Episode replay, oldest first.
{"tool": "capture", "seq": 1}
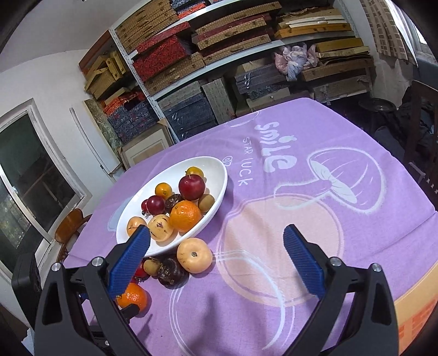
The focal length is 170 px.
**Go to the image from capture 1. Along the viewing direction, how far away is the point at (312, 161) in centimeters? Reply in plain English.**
It's roughly 25.7 cm from the lens.

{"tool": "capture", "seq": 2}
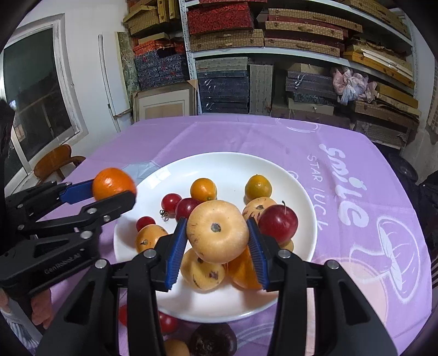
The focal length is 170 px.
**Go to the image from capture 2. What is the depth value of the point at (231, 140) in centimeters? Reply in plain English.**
Maybe 41.2 cm.

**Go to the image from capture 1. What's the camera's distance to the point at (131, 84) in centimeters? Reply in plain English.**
Maybe 152.1 cm.

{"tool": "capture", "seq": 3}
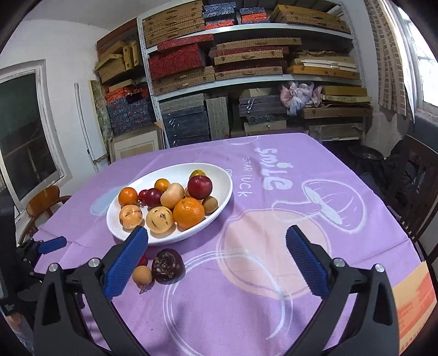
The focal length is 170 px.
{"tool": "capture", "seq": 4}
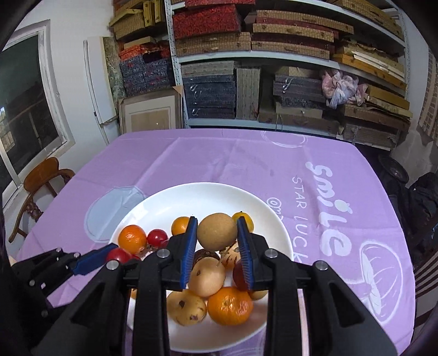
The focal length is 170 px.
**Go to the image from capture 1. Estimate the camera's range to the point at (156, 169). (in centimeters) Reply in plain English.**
It's roughly 57.7 cm from the lens.

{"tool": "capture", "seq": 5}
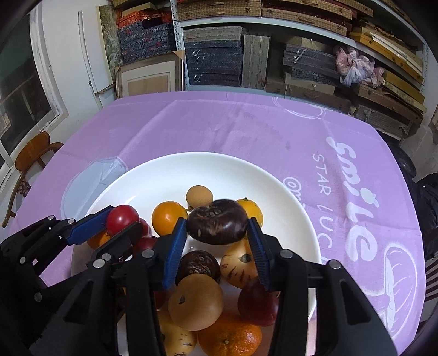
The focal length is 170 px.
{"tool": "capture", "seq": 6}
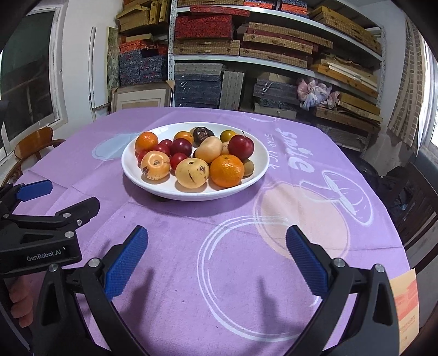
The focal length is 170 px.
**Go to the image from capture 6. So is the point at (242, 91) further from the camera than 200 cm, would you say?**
No.

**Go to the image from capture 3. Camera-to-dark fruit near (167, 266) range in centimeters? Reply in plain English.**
Looks like 18.4 cm.

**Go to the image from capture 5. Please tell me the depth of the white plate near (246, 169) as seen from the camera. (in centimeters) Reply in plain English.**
19.2 cm from the camera.

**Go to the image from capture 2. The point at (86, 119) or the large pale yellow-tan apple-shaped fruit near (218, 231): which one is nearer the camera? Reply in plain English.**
Going with the large pale yellow-tan apple-shaped fruit near (218, 231).

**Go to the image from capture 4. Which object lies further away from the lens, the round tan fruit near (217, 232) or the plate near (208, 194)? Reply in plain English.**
I'd go with the plate.

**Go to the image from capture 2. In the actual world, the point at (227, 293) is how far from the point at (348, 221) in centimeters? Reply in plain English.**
Roughly 20.3 cm in a straight line.

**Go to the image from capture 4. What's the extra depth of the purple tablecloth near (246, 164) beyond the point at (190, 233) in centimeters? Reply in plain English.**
Roughly 28.9 cm.

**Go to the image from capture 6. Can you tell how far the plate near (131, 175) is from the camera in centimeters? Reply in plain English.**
It's 21.4 cm away.

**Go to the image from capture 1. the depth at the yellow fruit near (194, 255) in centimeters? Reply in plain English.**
Somewhere near 18.7 cm.

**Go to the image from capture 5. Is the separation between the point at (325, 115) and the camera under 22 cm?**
No.

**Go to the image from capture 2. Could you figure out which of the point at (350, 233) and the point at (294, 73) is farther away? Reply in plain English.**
The point at (294, 73) sits farther back.

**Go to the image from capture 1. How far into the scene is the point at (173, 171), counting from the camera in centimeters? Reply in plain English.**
I'd say 41.2 cm.

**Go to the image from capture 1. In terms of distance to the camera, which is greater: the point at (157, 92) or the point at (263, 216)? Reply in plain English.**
It's the point at (157, 92).

